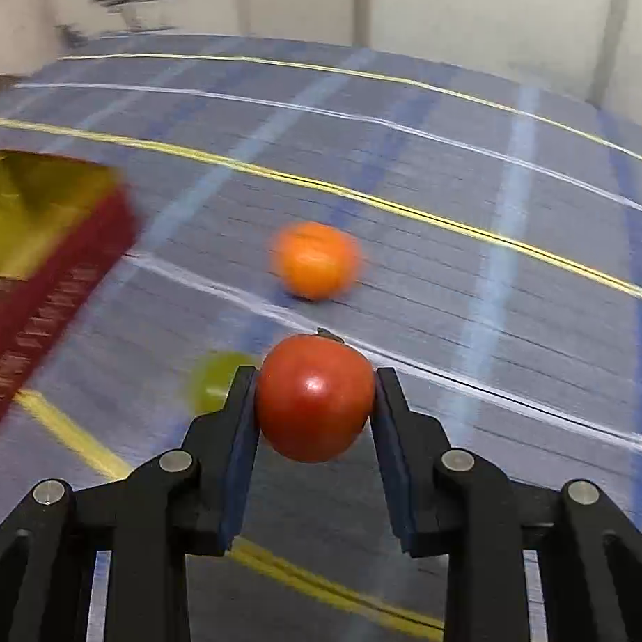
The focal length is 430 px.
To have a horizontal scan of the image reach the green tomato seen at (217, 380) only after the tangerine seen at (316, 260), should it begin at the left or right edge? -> right
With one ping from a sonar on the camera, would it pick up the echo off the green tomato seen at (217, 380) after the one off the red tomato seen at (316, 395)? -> yes
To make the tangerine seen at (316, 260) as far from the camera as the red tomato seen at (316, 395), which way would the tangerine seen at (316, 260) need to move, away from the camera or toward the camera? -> toward the camera
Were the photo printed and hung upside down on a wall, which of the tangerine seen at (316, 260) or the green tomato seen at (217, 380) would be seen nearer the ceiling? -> the green tomato
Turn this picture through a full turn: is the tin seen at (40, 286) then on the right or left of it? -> left
